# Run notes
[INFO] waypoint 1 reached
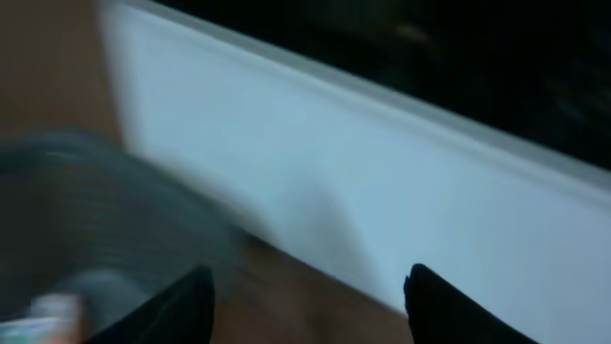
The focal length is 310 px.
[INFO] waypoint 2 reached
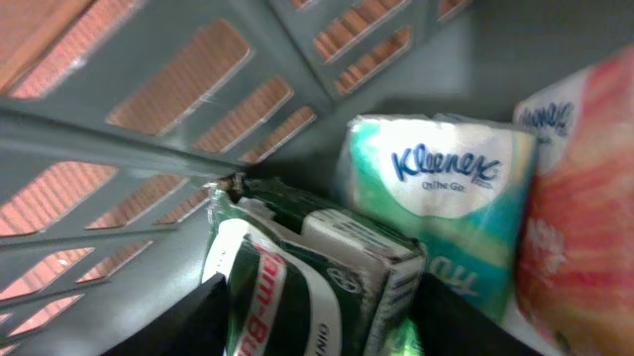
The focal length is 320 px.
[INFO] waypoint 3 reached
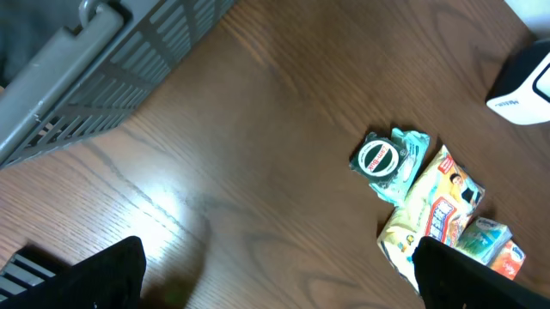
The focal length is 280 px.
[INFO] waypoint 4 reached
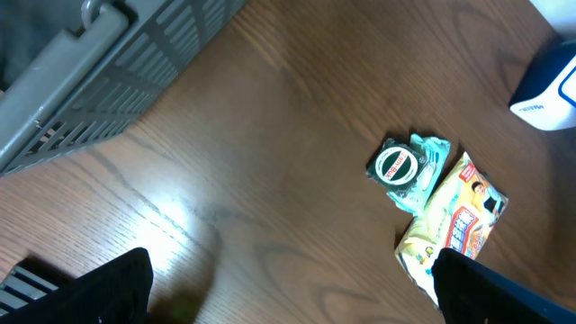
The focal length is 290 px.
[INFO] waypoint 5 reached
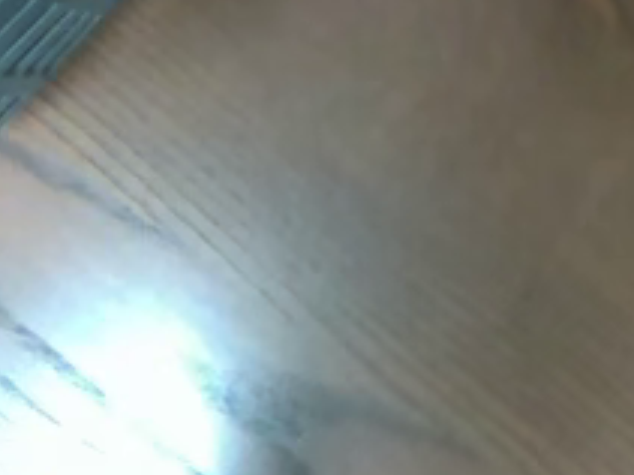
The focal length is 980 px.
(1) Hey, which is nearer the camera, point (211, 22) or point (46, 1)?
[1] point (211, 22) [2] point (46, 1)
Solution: [2] point (46, 1)
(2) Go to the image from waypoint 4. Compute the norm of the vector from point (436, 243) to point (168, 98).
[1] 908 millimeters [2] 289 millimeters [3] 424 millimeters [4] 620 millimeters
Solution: [3] 424 millimeters
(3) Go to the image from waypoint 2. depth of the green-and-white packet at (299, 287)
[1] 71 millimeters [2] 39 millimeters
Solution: [1] 71 millimeters
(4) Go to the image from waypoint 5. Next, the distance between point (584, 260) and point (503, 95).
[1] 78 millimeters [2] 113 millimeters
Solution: [1] 78 millimeters
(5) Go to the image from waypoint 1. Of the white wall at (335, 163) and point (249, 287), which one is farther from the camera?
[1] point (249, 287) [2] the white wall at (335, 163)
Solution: [1] point (249, 287)
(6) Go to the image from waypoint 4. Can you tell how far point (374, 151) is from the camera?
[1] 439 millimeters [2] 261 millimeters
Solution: [1] 439 millimeters
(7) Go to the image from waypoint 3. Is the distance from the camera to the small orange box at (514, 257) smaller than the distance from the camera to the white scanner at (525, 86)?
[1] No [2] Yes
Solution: [1] No
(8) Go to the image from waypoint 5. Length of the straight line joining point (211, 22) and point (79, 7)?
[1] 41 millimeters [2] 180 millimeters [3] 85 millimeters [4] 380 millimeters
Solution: [3] 85 millimeters
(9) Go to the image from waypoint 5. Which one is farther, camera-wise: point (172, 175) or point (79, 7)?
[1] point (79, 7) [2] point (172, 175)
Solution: [2] point (172, 175)
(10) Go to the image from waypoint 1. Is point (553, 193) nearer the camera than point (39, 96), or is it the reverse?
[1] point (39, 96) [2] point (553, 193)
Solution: [2] point (553, 193)
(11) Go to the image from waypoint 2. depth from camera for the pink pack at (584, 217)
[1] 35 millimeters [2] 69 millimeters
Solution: [2] 69 millimeters
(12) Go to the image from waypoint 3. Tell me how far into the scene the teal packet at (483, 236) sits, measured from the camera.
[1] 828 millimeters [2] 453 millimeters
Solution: [2] 453 millimeters
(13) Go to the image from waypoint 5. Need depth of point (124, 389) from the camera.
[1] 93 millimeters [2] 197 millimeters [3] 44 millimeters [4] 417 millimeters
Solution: [4] 417 millimeters
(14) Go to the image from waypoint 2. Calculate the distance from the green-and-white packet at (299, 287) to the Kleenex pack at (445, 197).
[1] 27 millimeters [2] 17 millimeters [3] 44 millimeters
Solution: [3] 44 millimeters
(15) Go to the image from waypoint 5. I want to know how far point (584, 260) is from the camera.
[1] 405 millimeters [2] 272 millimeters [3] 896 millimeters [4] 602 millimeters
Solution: [1] 405 millimeters
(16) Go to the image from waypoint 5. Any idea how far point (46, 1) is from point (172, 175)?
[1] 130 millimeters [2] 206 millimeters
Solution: [1] 130 millimeters
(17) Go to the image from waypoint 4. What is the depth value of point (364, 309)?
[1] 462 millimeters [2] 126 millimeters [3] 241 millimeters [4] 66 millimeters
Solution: [1] 462 millimeters
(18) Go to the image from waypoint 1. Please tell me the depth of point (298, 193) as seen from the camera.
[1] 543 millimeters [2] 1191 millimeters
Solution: [1] 543 millimeters
